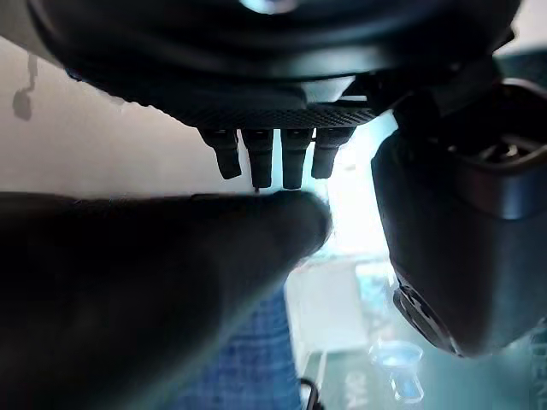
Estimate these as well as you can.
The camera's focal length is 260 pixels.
What's the camera depth reading for the point at [524, 311] in centimetres? Reply in plain English.
Answer:
It's 7cm away.
Please identify which of the point at [156, 372] and the point at [515, 224] is nearest the camera. Reply in plain English.
Answer:
Looks like the point at [515, 224].
Which of these two is further from the camera: the point at [197, 303], the point at [481, 335]? Reply in plain English.
Answer:
The point at [197, 303] lies farther out.
Estimate depth: the point at [55, 268]. (in centimetres) Reply in plain English.
Answer:
Looks like 9cm.
Check: the point at [207, 95] nearer than 2.6cm to camera?
Answer:
No.
what is distance between the point at [197, 303] and the point at [55, 268]
(in centimetres) Reply in plain English.
Answer:
~5cm
